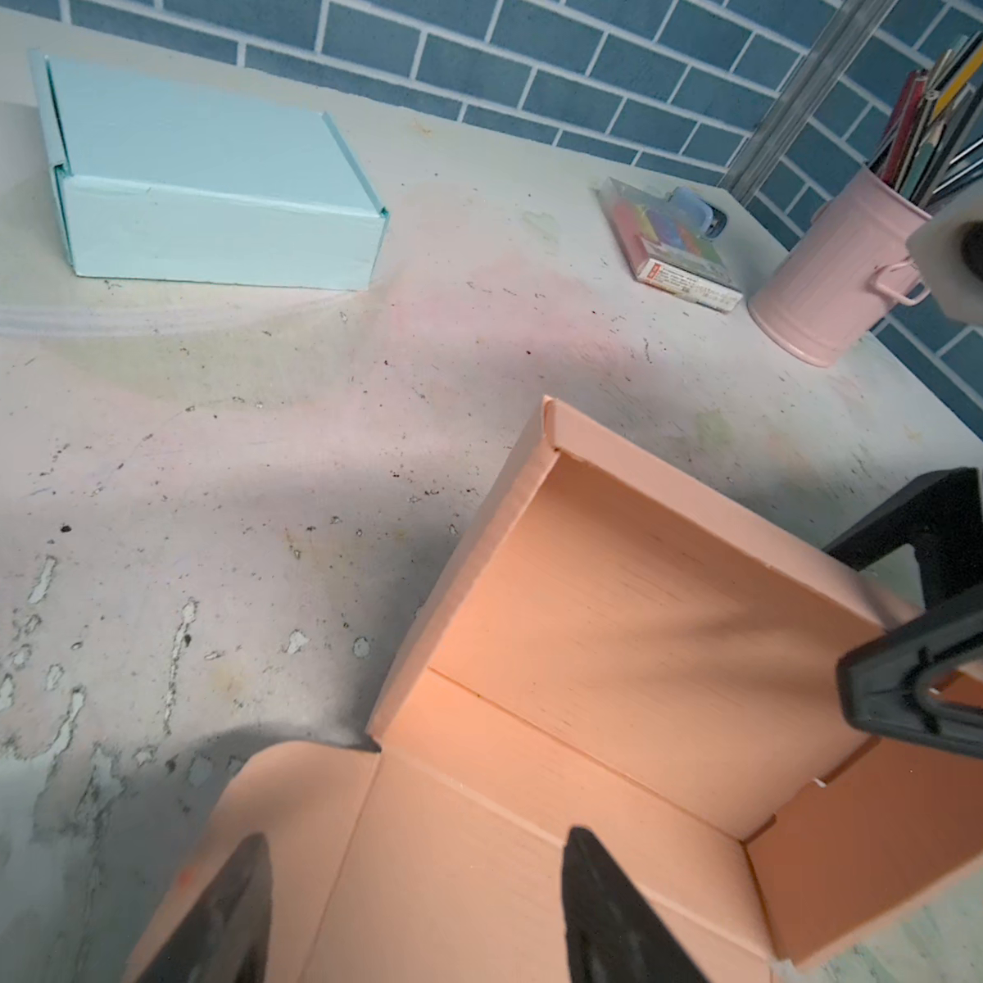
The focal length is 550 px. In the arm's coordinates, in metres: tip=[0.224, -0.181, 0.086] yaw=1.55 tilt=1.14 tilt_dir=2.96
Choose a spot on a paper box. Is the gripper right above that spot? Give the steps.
Paper box: at (610, 687)
Going straight down, the gripper lands at: (314, 906)
Error right in the picture ≈ 0.089 m
Error up in the picture ≈ 0.057 m
Picture right, in the arm's axes = (cos(yaw), sin(yaw)) = (cos(1.55), sin(1.55)) = (0.021, 1.000)
Picture up, in the arm's axes = (-sin(yaw), cos(yaw)) = (-1.000, 0.021)
Move = error right × picture right + error up × picture up = 0.089 × (0.021, 1.000) + 0.057 × (-1.000, 0.021) = (-0.055, 0.090) m
Goal = tip + move = (0.224, -0.181) + (-0.055, 0.090) = (0.169, -0.091) m
Distance to move = √((-0.055)² + 0.090²) = 0.105 m
Lined up (within 0.02 m)? 0.105 ≥ 0.02, so no
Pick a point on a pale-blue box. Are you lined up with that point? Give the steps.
Pale-blue box: at (212, 186)
Going straight down, the gripper lands at: (314, 906)
Error right in the picture ≈ -0.082 m
Error up in the picture ≈ 0.258 m
Picture right, in the arm's axes = (cos(yaw), sin(yaw)) = (cos(1.55), sin(1.55)) = (0.021, 1.000)
Picture up, in the arm's axes = (-sin(yaw), cos(yaw)) = (-1.000, 0.021)
Move = error right × picture right + error up × picture up = -0.082 × (0.021, 1.000) + 0.258 × (-1.000, 0.021) = (-0.260, -0.077) m
Goal = tip + move = (0.224, -0.181) + (-0.260, -0.077) = (-0.036, -0.258) m
Distance to move = √((-0.260)² + (-0.077)²) = 0.271 m
Lined up (within 0.02 m)? 0.271 ≥ 0.02, so no
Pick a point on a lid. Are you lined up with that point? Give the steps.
Lid: at (157, 131)
Going straight down, the gripper lands at: (314, 906)
Error right in the picture ≈ -0.114 m
Error up in the picture ≈ 0.289 m
Picture right, in the arm's axes = (cos(yaw), sin(yaw)) = (cos(1.55), sin(1.55)) = (0.021, 1.000)
Picture up, in the arm's axes = (-sin(yaw), cos(yaw)) = (-1.000, 0.021)
Move = error right × picture right + error up × picture up = -0.114 × (0.021, 1.000) + 0.289 × (-1.000, 0.021) = (-0.291, -0.108) m
Goal = tip + move = (0.224, -0.181) + (-0.291, -0.108) = (-0.067, -0.289) m
Distance to move = √((-0.291)² + (-0.108)²) = 0.310 m
Lined up (within 0.02 m)? 0.310 ≥ 0.02, so no
